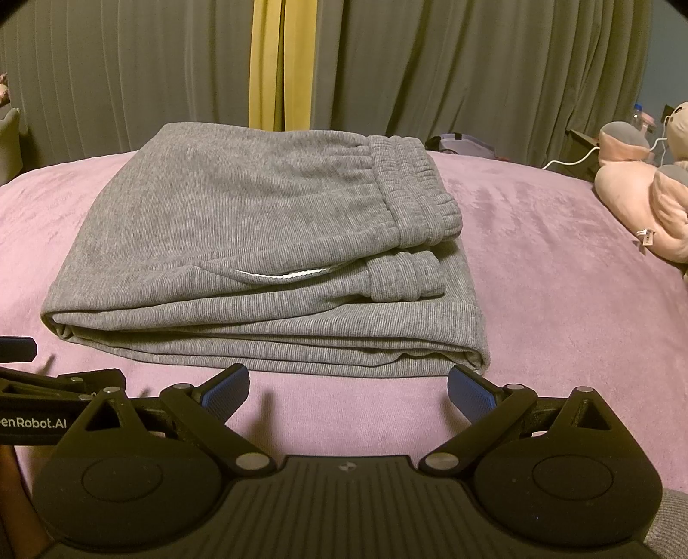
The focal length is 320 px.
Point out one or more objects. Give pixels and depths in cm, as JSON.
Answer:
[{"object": "pink bedspread", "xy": [551, 275], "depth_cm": 28.1}, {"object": "yellow strip", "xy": [267, 65], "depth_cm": 89.8}]

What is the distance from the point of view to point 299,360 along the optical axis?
189 millimetres

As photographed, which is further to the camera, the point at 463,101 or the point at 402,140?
the point at 463,101

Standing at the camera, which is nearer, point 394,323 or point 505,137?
point 394,323

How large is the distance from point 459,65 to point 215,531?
1.341m

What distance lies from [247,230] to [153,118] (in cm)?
121.7

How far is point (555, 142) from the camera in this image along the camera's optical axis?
3.553 feet

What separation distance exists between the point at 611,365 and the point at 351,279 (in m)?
0.238

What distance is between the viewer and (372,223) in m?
0.208

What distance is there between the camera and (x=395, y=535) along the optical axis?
3.7 cm

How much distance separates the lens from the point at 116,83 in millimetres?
824

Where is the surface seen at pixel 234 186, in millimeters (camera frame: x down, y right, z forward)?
(-92, -99, 254)

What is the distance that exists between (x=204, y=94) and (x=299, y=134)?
40.16 inches

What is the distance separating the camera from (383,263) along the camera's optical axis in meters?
0.200

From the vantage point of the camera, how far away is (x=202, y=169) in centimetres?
25.5

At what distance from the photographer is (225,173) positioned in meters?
0.253

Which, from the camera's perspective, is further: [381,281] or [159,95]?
[159,95]

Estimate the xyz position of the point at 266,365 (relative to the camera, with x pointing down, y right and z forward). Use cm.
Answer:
(4.5, -5.1, 19.1)
